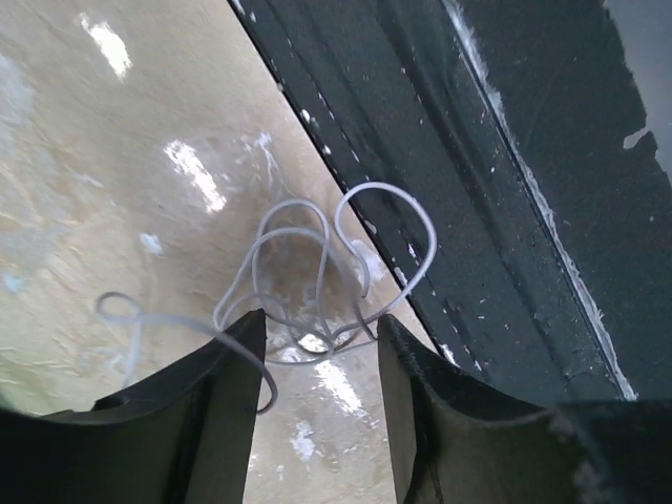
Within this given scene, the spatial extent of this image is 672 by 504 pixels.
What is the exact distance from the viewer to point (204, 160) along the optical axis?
0.482 ft

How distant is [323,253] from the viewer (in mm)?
160

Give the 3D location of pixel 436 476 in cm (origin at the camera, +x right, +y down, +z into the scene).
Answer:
(1.5, 3.5, 6.5)

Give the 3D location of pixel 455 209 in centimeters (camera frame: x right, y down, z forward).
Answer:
(4.3, -1.8, 15.7)

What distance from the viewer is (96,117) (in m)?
0.140

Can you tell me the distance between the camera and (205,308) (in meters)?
0.161

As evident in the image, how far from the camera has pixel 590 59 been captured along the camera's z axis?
144 millimetres

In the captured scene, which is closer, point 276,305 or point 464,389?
point 464,389

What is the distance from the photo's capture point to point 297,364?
171mm

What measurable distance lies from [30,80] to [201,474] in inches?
5.46

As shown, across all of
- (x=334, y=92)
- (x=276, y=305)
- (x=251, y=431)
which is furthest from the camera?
(x=276, y=305)

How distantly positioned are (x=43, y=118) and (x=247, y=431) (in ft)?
0.409

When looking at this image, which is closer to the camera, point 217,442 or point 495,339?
point 217,442

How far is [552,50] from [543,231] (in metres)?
0.066

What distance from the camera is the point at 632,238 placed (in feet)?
0.538

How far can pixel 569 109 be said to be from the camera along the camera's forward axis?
149 mm

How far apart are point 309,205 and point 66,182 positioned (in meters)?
0.087

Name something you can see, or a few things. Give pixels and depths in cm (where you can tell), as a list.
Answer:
- white cable [380,185]
- black edge strip [504,209]: 15.9 cm
